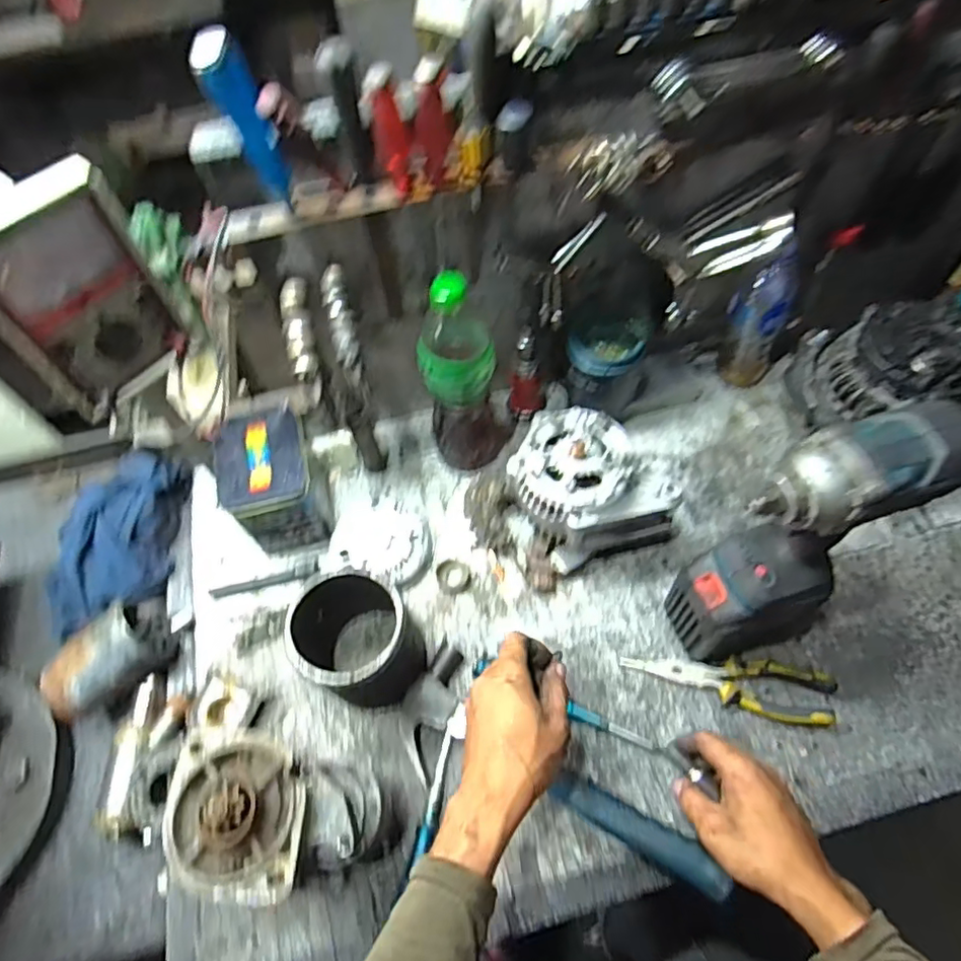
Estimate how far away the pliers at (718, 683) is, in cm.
60.2
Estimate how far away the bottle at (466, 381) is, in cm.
66.7
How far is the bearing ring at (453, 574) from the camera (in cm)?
69.1
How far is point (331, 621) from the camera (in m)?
0.54
